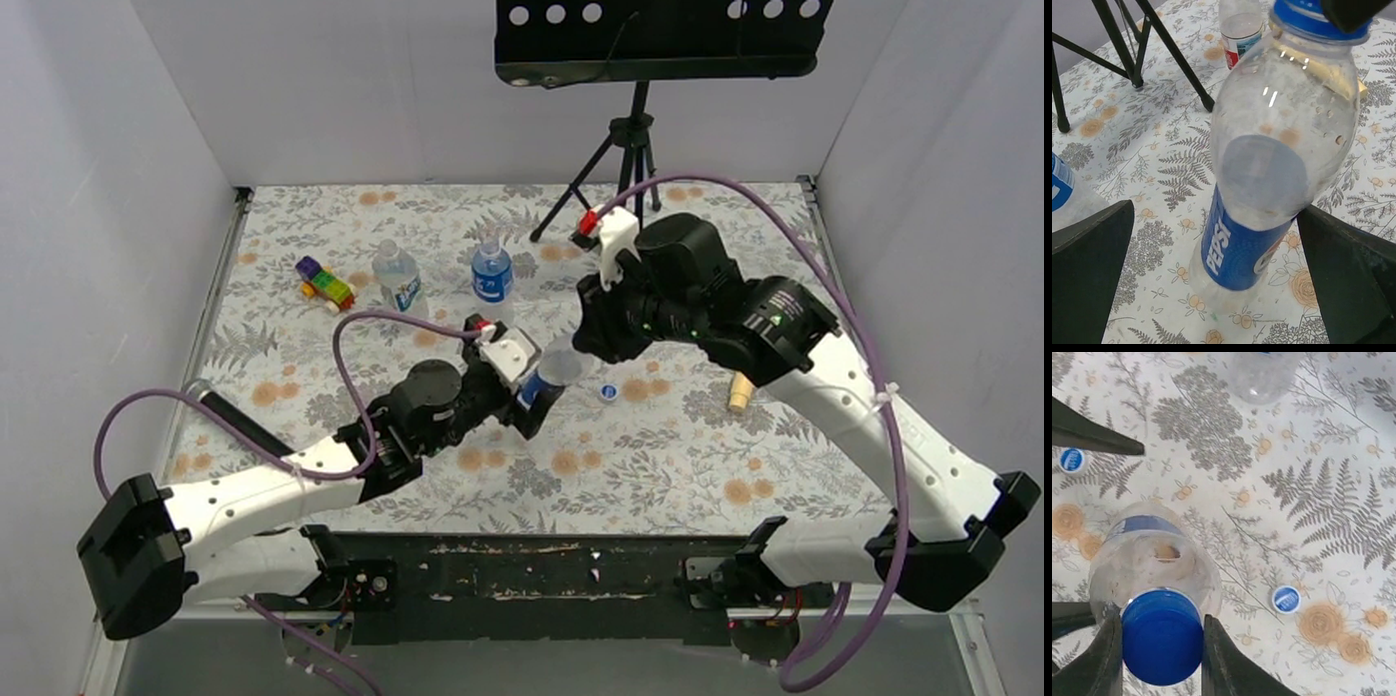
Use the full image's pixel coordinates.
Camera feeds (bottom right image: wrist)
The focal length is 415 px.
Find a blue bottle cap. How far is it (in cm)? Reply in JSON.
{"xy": [1161, 635], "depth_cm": 13.4}
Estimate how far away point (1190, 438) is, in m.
0.441
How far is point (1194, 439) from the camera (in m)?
0.441
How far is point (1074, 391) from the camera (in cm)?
45.5
